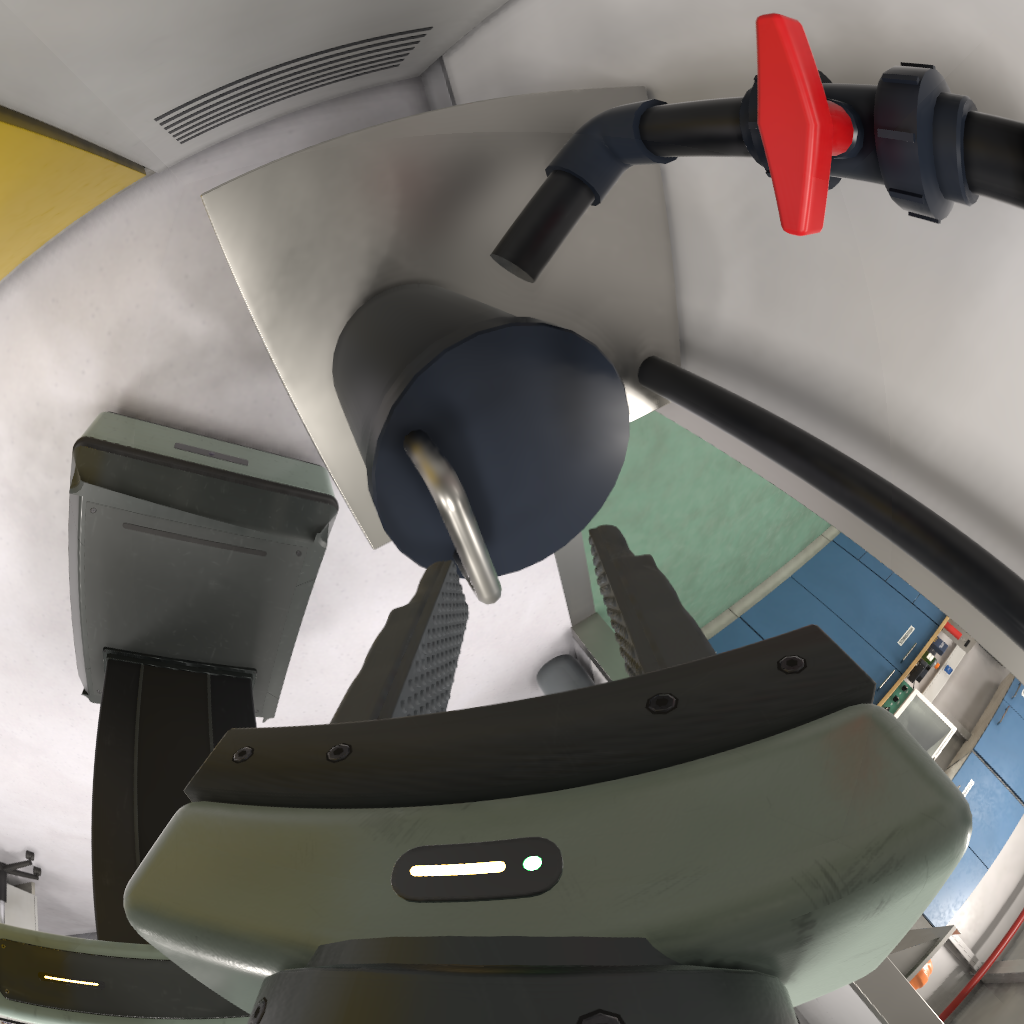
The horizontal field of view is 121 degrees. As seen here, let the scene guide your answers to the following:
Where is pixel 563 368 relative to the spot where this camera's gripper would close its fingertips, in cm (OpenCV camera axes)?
(1.8, -8.9, 3.1)

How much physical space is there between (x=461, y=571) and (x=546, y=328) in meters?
0.122

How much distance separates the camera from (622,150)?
218mm

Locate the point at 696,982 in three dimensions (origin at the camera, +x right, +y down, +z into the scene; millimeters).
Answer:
(15, 38, 24)

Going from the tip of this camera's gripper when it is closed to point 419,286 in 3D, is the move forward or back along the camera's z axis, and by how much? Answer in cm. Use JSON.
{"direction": "forward", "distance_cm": 13.4}

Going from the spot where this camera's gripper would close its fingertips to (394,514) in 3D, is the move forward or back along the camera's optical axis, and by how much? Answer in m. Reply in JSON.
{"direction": "forward", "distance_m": 0.032}

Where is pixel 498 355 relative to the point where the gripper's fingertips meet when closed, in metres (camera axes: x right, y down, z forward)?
(-0.011, -0.089, 0.013)

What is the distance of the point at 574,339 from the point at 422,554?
12.6 cm

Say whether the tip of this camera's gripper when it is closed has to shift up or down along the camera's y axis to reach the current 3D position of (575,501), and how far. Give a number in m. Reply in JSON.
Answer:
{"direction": "up", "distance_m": 0.029}

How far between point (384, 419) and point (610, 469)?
12.9 centimetres

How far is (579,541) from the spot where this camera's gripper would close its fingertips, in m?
1.277

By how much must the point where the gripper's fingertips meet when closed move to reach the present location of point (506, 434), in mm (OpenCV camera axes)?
(-8, -59, 37)

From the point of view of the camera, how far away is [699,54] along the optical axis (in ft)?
0.784

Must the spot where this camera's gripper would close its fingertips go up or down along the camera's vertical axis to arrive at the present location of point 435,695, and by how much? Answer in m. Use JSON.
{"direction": "down", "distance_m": 0.027}

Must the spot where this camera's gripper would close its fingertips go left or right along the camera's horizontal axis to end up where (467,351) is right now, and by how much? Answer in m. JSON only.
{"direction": "left", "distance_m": 0.024}

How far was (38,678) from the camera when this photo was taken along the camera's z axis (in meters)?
0.816

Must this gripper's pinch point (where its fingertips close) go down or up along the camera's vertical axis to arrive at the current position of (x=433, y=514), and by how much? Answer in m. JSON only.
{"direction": "up", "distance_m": 0.022}

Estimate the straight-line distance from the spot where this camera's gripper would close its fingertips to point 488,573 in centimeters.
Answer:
2.4

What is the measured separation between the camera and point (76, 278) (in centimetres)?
52.8

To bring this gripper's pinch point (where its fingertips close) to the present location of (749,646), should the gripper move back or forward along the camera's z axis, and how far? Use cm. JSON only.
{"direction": "back", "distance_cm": 11.5}
